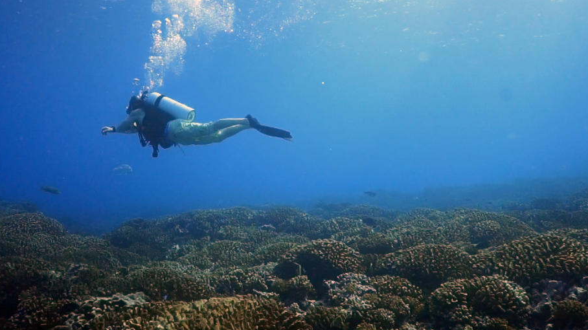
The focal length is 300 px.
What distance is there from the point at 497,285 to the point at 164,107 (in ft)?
38.6

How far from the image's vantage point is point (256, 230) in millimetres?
14567

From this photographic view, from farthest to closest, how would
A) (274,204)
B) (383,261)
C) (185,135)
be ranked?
(274,204)
(185,135)
(383,261)

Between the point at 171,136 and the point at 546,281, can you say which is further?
the point at 171,136

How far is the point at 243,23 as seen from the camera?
48782 millimetres

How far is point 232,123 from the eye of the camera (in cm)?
1241

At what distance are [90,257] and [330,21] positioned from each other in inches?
2006

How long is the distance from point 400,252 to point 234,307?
5.05m

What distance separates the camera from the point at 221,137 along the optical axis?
41.1ft

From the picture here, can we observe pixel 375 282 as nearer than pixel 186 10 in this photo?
Yes

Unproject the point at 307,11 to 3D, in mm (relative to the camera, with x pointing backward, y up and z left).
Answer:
(-47242, 24707, -2160)

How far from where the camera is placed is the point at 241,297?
16.4ft

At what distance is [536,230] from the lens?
13.3m

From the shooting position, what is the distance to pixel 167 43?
5977cm

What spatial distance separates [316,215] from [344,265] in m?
17.8

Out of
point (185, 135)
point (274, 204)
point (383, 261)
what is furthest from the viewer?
point (274, 204)

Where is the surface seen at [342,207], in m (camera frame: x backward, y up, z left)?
(-28.68, -3.97, -4.57)

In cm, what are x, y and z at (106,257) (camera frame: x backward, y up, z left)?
(-1083, -331, 679)

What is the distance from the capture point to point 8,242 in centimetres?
1128

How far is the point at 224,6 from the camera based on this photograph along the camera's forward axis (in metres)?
41.6

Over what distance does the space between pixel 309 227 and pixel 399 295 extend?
922 cm

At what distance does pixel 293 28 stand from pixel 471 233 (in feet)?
168

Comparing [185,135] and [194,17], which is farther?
[194,17]
